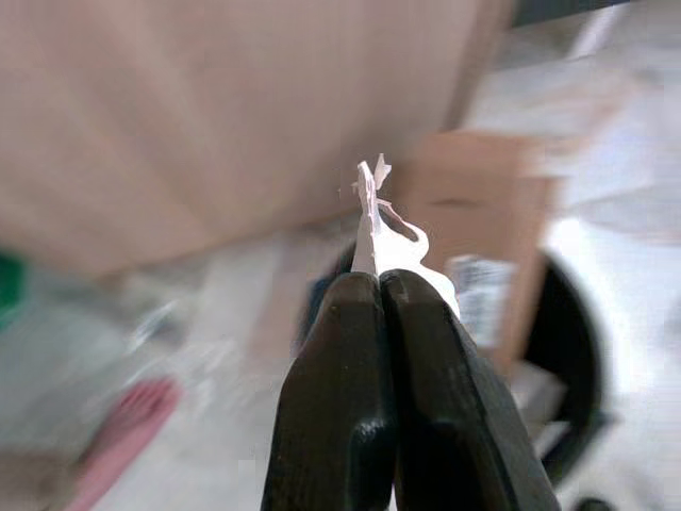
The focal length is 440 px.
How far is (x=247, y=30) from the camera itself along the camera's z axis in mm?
317

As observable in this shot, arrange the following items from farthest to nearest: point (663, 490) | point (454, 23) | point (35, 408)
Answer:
point (35, 408), point (663, 490), point (454, 23)

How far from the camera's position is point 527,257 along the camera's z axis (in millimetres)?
385

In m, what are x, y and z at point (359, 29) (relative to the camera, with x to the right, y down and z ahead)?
(0.013, -0.179, 0.346)

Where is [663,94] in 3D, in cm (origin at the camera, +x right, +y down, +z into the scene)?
(61.5, -30.4, 82.6)

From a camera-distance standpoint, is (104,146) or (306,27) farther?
(104,146)

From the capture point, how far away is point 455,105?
49.1 centimetres

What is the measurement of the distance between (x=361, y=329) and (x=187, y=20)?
0.307 m

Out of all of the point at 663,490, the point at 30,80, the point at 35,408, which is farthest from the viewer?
the point at 35,408

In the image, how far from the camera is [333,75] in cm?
38.8

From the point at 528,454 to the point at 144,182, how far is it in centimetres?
47.9

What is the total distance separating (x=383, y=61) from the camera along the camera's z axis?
389 mm

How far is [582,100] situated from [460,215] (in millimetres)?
608

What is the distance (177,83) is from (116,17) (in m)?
0.070

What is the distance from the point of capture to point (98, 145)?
38.7 cm

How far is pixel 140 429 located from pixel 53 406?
21.8 cm

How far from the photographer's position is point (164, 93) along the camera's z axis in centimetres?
35.1

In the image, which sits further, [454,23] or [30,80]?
[454,23]

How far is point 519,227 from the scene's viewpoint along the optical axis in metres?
0.377

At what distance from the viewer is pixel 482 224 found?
39.1cm

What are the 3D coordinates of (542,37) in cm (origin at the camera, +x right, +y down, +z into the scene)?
(39.7, -42.9, 85.8)

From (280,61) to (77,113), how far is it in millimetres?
169

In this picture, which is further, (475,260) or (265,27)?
(475,260)
